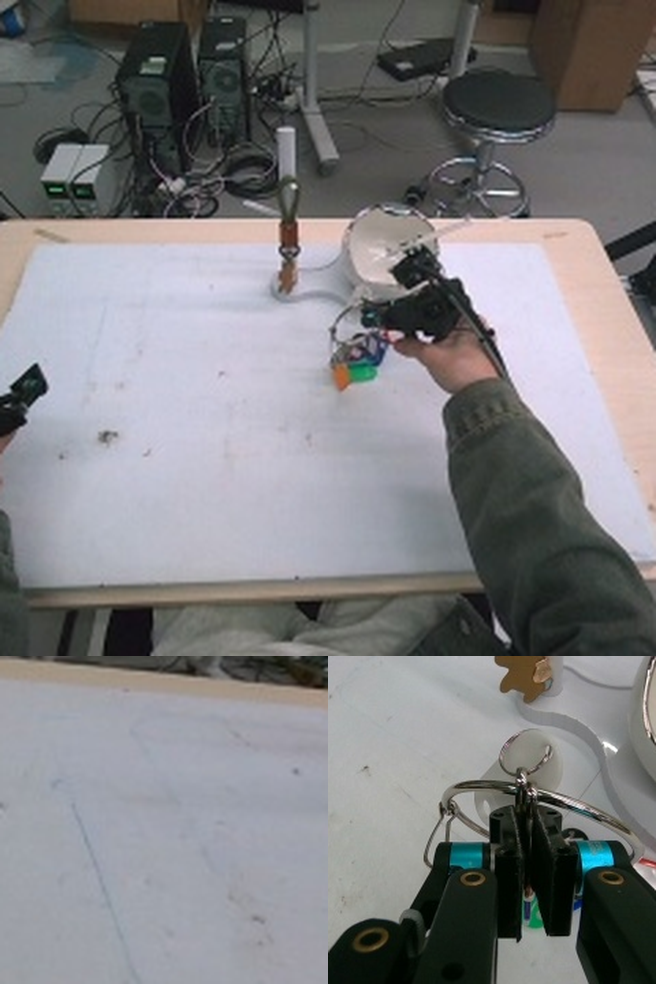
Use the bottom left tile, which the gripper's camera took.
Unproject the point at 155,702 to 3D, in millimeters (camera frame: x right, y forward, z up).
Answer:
(-6, 422, 76)

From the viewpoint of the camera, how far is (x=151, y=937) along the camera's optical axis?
247mm

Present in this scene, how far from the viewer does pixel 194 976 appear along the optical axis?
0.775ft

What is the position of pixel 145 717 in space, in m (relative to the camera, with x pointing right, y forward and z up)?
(-0.011, 0.400, 0.063)

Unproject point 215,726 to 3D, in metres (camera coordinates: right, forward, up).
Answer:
(0.032, 0.415, 0.059)

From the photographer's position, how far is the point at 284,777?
0.379 metres

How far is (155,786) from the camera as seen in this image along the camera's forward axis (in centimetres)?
33.6

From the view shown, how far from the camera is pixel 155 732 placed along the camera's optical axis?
0.387m

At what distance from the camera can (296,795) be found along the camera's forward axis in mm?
365

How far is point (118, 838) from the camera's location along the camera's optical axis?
11.53 inches

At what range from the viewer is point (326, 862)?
317mm

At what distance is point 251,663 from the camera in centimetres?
247.8
